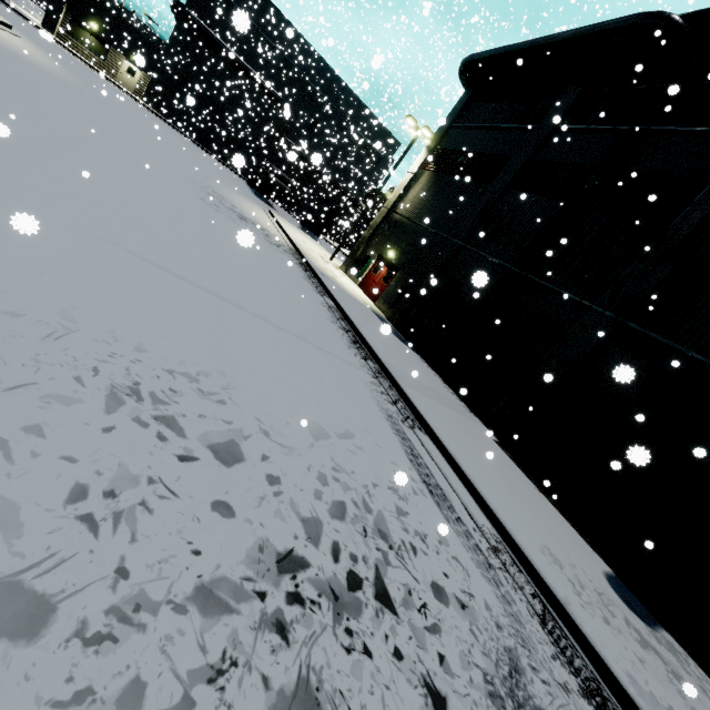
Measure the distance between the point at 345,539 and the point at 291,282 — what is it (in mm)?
9752

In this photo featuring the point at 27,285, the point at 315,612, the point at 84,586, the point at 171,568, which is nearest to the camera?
the point at 84,586

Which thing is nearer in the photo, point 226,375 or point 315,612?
point 315,612

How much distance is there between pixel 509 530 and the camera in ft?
19.1

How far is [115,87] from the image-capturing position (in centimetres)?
3209

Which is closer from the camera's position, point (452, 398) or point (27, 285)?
point (27, 285)

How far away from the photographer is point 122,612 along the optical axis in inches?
79.5

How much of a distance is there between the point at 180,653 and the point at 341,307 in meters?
11.4

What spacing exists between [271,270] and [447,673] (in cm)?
1084

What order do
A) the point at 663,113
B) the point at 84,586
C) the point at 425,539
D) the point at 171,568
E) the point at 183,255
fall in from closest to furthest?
the point at 84,586
the point at 171,568
the point at 425,539
the point at 183,255
the point at 663,113

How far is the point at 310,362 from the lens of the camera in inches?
280

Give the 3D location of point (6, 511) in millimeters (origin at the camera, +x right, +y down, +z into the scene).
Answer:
(-2016, 907, 2051)

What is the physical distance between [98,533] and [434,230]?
18.4 meters

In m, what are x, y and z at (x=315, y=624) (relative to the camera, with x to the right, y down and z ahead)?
(-0.30, 2.04, 2.69)

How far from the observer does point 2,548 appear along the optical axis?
1.91 metres

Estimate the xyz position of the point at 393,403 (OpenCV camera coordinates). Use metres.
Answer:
(0.91, 1.14, 8.40)

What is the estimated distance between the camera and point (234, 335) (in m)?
5.90

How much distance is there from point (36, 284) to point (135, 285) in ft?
4.57

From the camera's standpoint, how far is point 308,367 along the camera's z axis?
6812 mm

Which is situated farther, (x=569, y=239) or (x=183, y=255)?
(x=569, y=239)

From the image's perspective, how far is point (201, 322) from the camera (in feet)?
18.2

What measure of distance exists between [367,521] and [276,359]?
3.16 m

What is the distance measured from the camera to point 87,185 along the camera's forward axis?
23.7 ft
